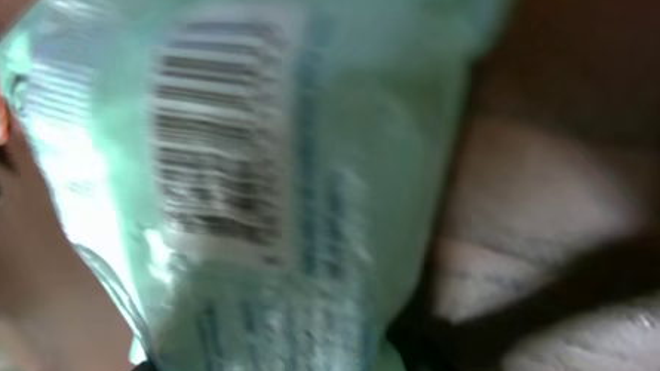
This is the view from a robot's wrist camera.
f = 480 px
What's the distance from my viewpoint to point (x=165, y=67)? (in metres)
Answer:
0.063 metres.
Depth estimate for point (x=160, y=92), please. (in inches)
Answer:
2.5 inches.
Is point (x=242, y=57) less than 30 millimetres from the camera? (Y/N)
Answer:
N.
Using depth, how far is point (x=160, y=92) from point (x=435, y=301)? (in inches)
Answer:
2.2 inches.
